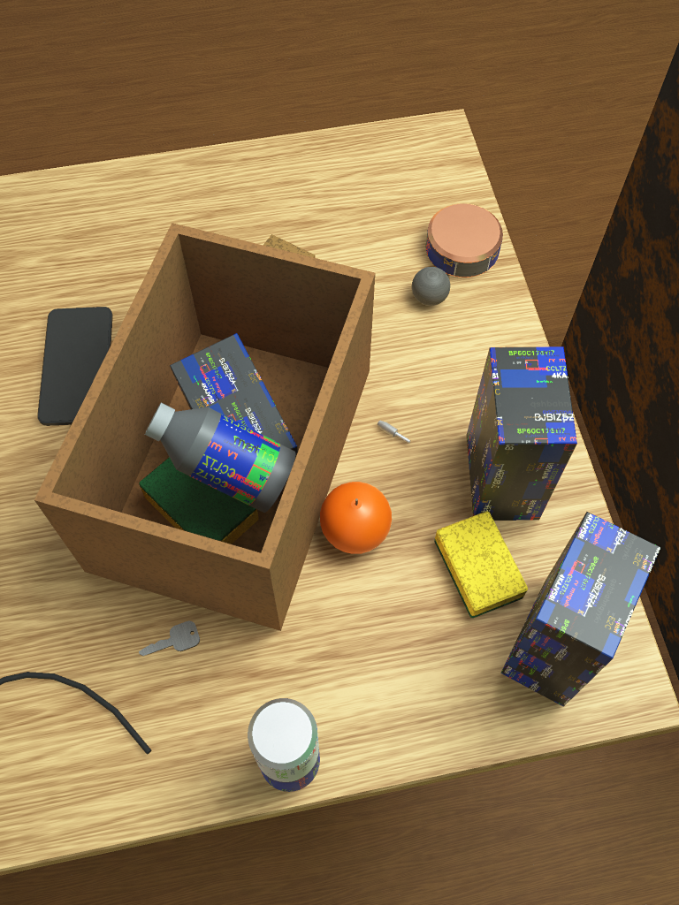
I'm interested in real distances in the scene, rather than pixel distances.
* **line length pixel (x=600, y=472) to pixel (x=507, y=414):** 96.0 cm.
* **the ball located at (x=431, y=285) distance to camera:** 101.3 cm.
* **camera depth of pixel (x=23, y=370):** 100.7 cm.
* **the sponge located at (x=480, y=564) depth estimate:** 88.0 cm.
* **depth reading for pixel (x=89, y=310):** 103.3 cm.
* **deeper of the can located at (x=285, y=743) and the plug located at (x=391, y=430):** The plug.
